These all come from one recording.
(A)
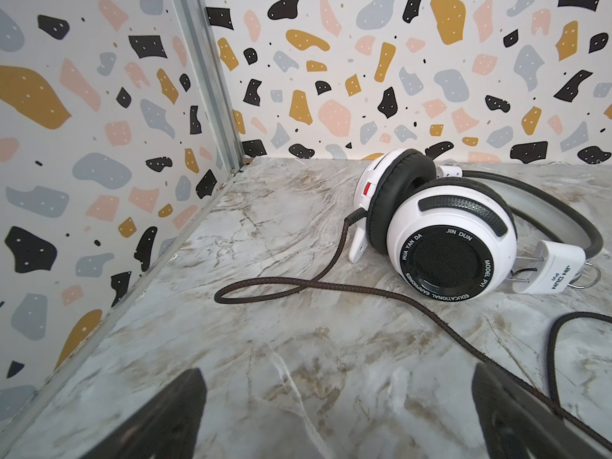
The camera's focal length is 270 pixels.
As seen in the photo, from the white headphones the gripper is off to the left.
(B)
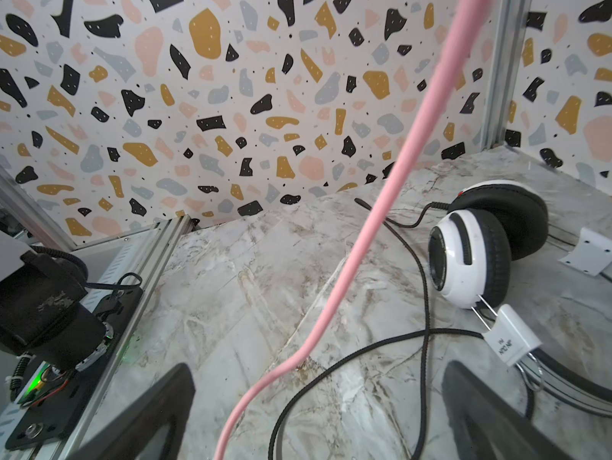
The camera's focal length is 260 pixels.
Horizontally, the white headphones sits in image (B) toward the right.
